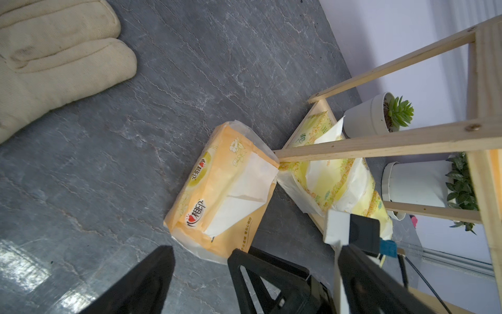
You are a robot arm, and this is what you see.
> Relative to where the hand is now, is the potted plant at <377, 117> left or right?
I'm going with right.
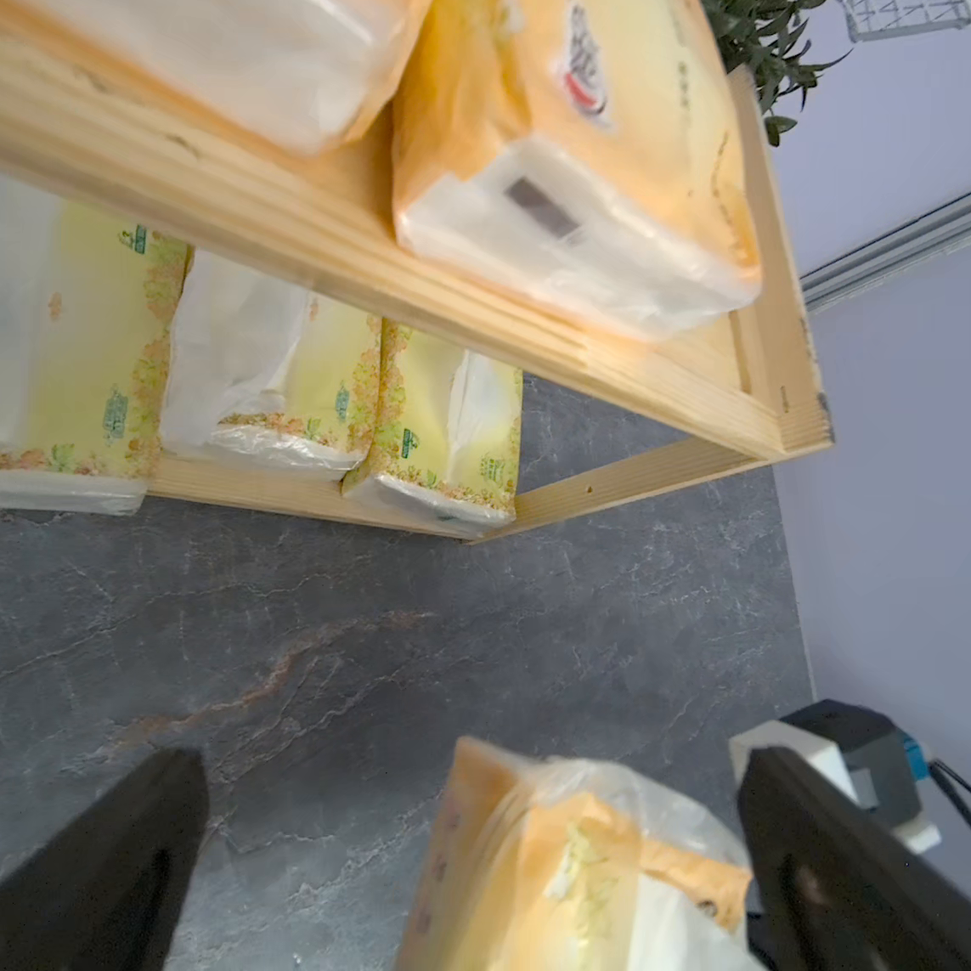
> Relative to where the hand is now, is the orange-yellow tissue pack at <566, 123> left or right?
I'm going with right.
